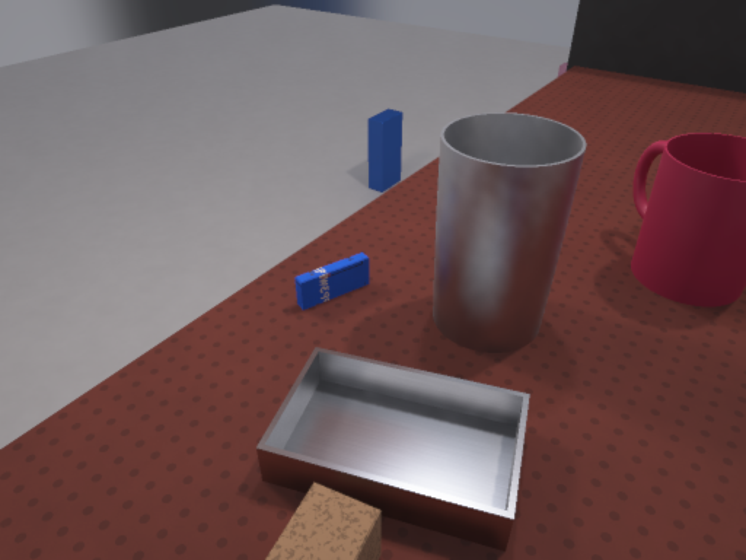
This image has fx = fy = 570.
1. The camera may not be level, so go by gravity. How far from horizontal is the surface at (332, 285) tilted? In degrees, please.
90
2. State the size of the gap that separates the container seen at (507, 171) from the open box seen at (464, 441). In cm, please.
5.3
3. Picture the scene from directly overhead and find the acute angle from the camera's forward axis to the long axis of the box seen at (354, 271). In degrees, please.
56
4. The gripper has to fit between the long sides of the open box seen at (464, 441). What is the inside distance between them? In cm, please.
6.9
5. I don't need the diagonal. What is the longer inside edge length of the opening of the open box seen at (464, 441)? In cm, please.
11.7
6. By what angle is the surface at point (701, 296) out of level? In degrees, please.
89
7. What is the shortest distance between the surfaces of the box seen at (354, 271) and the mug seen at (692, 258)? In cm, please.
20.3
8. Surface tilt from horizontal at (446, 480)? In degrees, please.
0
